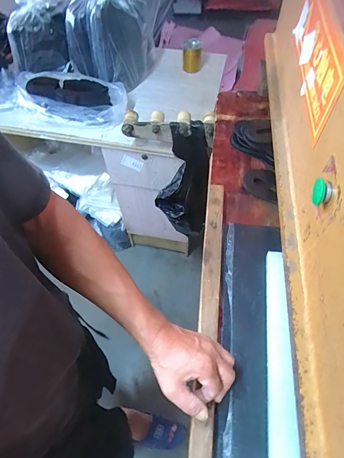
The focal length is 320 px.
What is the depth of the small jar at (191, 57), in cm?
118.3
